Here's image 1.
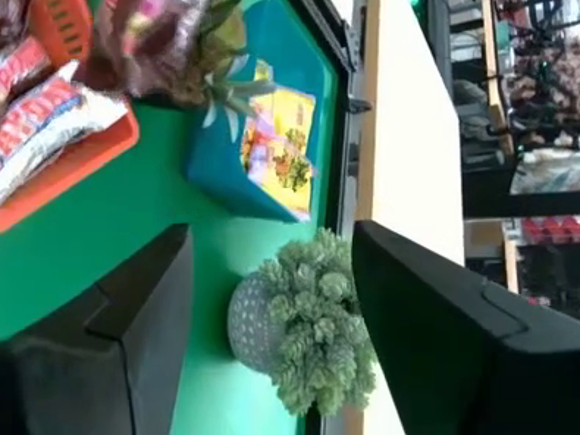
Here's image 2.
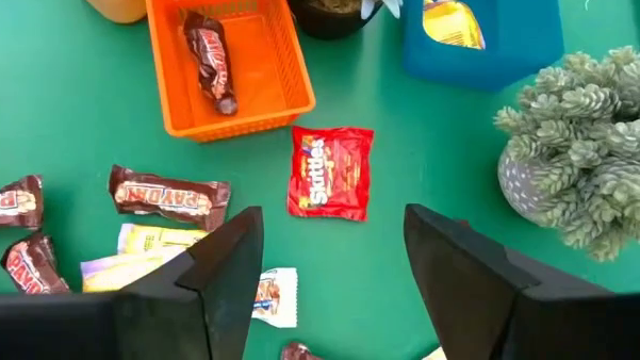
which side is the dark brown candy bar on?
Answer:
Left
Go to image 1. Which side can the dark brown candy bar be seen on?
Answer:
Left
